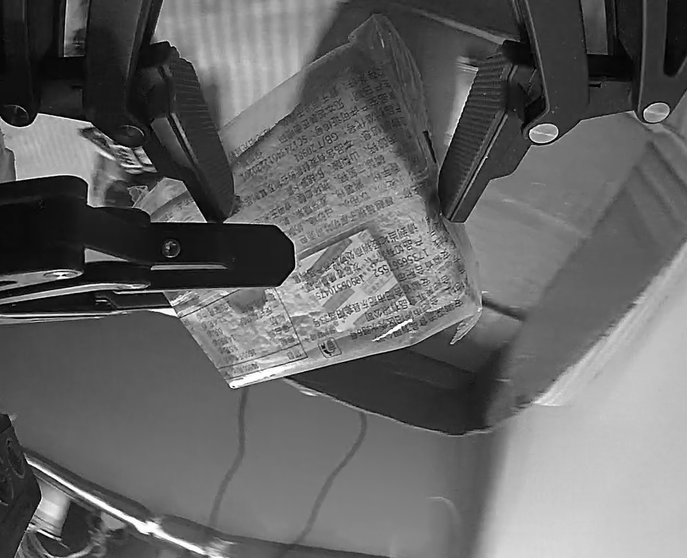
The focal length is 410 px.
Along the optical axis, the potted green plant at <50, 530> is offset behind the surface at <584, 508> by 25.6 cm.
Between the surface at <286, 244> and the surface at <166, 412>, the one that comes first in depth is the surface at <286, 244>.
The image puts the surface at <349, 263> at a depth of 12.7 cm.
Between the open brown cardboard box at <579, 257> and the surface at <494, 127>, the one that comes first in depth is the surface at <494, 127>.
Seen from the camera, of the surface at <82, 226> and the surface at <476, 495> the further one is the surface at <476, 495>.
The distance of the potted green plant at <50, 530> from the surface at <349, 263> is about 82.4 cm.
